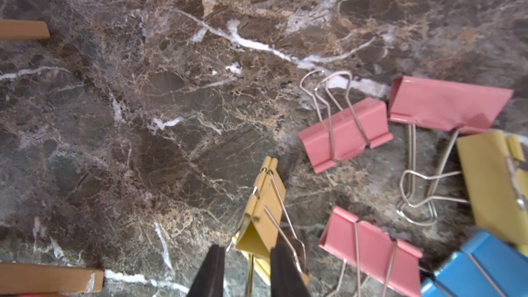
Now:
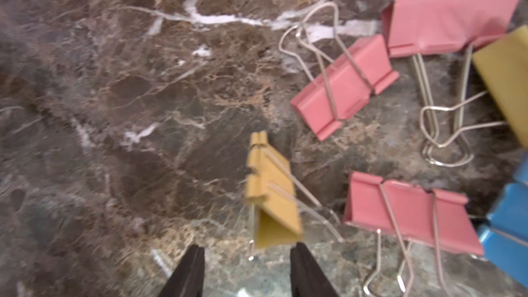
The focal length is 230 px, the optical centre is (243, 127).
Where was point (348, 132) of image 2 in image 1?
[340, 172]
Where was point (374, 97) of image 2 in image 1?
[369, 149]
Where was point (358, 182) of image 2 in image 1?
[338, 216]
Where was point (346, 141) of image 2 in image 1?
[336, 178]
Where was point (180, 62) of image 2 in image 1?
[213, 72]
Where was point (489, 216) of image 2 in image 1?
[435, 272]
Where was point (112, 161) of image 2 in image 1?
[137, 139]
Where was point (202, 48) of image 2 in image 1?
[234, 65]
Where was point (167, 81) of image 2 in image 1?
[199, 85]
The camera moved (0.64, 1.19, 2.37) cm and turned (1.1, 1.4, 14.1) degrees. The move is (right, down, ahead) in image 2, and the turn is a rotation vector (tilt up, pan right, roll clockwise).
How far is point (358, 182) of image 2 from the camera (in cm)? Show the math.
Match in image 1: (338, 216)
Lens distortion: small, but non-square pixels can throw off triangulation
Depth: about 11.9 cm
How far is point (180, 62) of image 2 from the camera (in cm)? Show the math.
Match in image 1: (213, 72)
Lens distortion: small
Without the rotation = (213, 72) rotated by (-1.1, -1.4, -14.1) degrees = (195, 86)
Disparity in y = 86 - 62 = 24 px
Pixels from centre = 86 - 127 = -41 px
Depth = (focal length * move down - pixels from centre * move ahead) / disparity = (230 * 1.19 - (-41) * 2.37) / 24 = (273.7 - (-97.17)) / 24 = 370.87 / 24 = 15.5 cm
